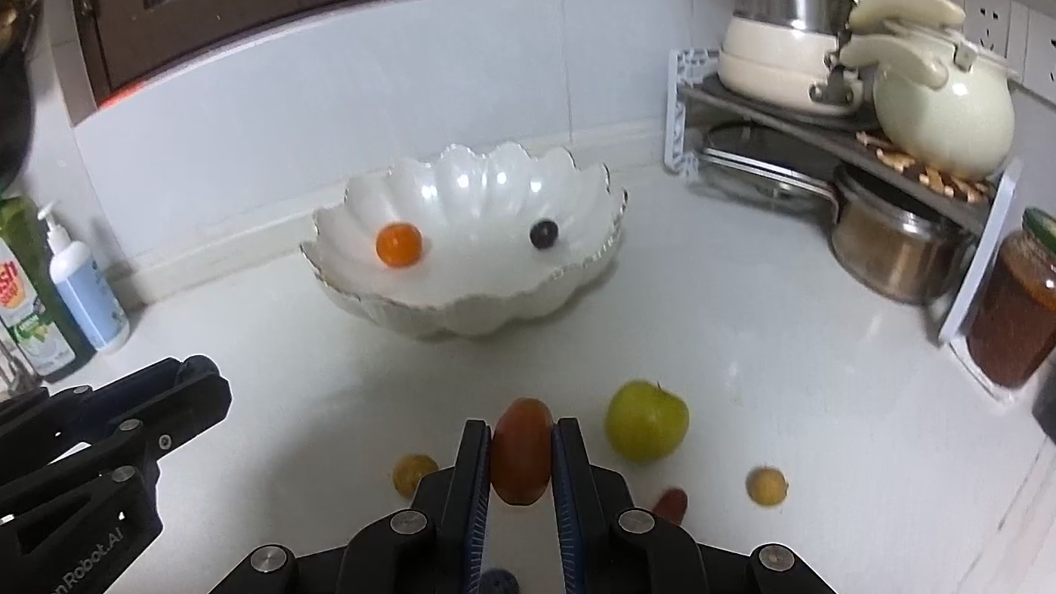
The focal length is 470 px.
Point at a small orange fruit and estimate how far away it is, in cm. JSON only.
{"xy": [399, 245], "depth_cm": 42.2}
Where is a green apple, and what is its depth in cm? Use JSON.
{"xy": [646, 419], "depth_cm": 24.3}
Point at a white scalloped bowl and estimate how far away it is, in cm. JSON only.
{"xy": [468, 311], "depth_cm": 30.0}
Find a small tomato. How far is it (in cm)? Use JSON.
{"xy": [522, 453], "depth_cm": 11.2}
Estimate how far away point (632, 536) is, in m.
0.074
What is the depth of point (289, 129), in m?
0.435
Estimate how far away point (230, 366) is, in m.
0.359
